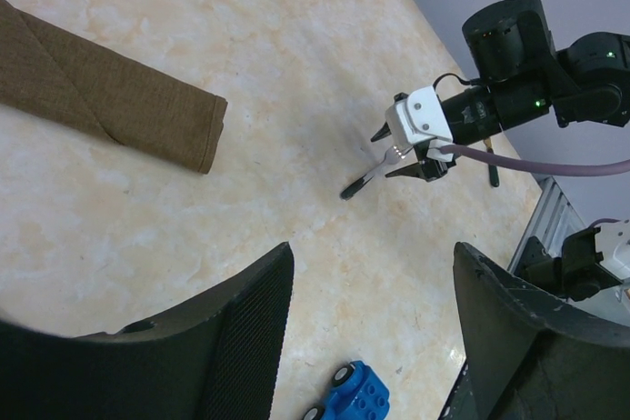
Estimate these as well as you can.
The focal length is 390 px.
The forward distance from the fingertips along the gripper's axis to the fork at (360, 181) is 265 millimeters.
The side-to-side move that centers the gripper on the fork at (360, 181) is 18 millimeters left.
